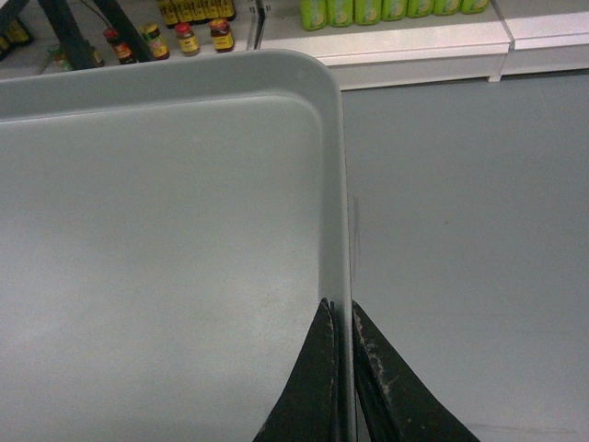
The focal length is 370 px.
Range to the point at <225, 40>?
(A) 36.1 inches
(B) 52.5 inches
(B) 52.5 inches
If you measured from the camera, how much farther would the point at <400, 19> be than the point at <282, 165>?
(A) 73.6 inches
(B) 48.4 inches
(B) 48.4 inches
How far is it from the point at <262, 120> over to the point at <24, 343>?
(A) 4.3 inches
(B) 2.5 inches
(A) 4.3 inches
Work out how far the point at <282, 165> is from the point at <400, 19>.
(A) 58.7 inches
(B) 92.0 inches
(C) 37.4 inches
(A) 58.7 inches
